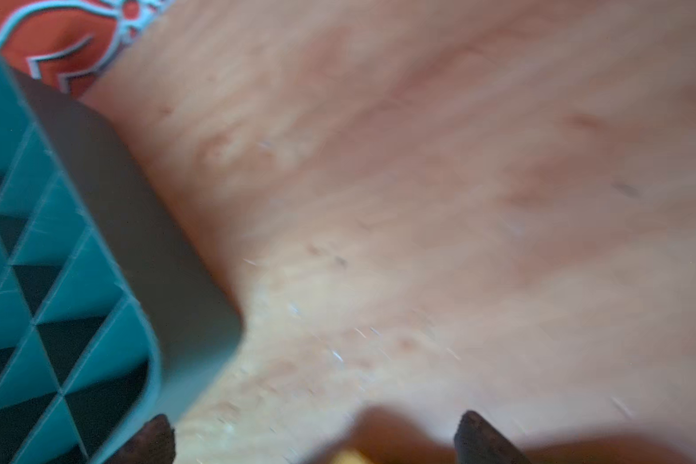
From where this photo was taken, how far away is the green divided tray at (82, 324)? Answer in a sentence.
Answer:
The estimated depth of the green divided tray at (82, 324) from the camera is 25.3cm.
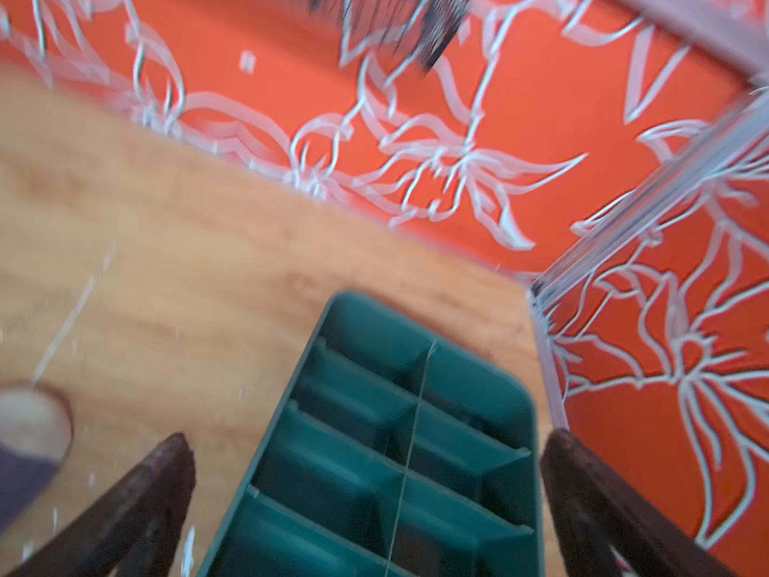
From where this photo was taken, how far away is the green divided tray at (391, 483)? Answer in a sentence.
Answer:
The estimated depth of the green divided tray at (391, 483) from the camera is 31.5cm.
